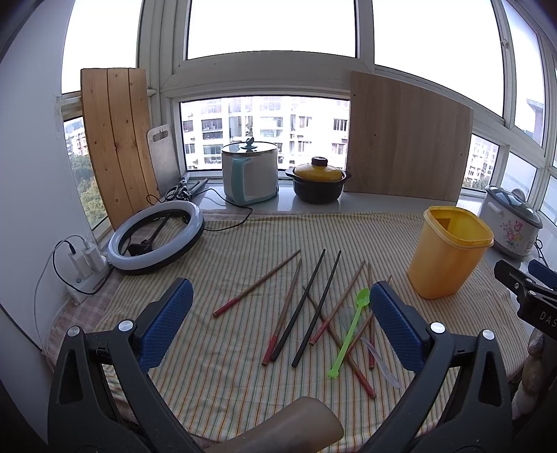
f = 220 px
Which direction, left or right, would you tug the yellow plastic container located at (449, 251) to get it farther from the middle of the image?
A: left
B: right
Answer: B
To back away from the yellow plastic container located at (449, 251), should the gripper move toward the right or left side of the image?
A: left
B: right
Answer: A
